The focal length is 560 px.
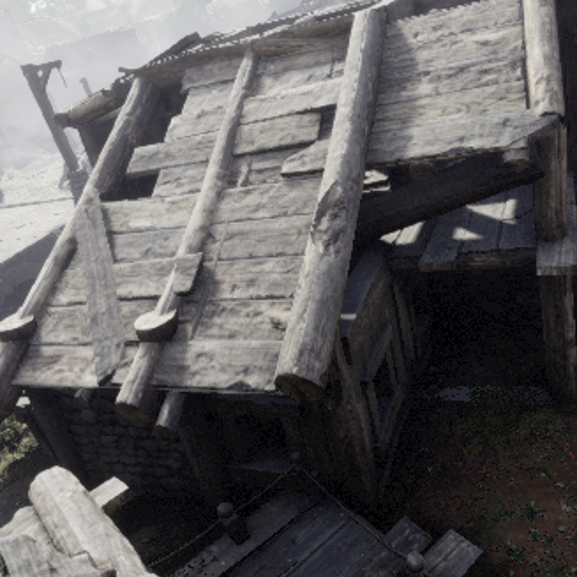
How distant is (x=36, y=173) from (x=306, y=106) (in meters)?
40.7

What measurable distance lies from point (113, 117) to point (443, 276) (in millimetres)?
8070

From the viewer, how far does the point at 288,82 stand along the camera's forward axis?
9.03 meters

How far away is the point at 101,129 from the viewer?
496 inches

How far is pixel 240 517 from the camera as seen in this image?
7823 mm

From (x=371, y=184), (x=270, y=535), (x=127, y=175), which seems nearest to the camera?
(x=270, y=535)

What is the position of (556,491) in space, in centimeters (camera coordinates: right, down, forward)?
(355, 267, 707)

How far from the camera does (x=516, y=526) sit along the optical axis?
6815 mm

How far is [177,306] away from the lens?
7385 millimetres

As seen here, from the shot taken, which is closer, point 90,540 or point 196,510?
point 90,540

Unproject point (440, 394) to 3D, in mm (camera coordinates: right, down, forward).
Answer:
(2597, 1799, 9306)

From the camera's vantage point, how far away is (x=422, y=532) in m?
6.89

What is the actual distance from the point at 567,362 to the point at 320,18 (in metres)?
8.10

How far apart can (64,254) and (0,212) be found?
17.2m

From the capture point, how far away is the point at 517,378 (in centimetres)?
905

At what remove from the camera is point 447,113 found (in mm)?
7244

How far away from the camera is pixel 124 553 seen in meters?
3.82

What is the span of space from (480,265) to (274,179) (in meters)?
3.14

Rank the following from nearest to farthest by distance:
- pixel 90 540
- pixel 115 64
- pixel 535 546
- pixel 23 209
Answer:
pixel 90 540, pixel 535 546, pixel 23 209, pixel 115 64

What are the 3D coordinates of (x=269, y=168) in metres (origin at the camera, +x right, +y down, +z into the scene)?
(-0.24, -1.70, 8.19)

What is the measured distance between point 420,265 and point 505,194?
2551 mm

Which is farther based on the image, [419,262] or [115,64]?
[115,64]
